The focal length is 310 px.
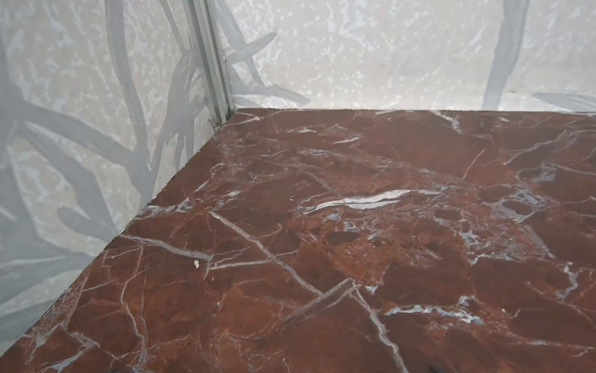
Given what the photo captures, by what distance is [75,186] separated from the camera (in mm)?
309

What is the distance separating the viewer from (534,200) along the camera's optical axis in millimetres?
273

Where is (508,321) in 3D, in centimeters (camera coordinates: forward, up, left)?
(19.4, -7.6, -12.5)

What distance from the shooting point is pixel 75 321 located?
214mm

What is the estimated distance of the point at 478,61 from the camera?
16.39 inches

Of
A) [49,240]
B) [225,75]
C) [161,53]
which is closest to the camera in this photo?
[49,240]

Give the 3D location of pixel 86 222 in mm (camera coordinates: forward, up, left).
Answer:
(321, -37, 232)

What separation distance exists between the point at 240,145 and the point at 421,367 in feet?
0.996

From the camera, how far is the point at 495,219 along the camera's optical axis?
0.260 metres

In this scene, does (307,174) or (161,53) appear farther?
(161,53)

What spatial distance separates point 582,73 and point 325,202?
34.3 centimetres

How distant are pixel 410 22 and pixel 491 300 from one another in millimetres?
332

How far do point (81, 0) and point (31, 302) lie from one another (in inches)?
11.09

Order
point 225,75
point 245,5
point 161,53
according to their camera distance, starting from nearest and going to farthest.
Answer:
point 161,53 < point 245,5 < point 225,75

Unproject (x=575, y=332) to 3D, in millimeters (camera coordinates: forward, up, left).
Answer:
(185, -78, -156)

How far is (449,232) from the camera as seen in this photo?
0.833 feet

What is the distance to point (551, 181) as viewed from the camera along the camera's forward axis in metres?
0.291

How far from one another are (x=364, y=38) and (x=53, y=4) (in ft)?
1.151

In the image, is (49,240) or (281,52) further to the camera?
(281,52)

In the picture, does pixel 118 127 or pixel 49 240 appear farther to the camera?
pixel 118 127

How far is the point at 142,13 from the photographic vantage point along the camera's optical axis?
0.381 meters

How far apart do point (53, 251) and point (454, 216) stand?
0.373m

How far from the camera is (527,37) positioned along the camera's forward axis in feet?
1.288
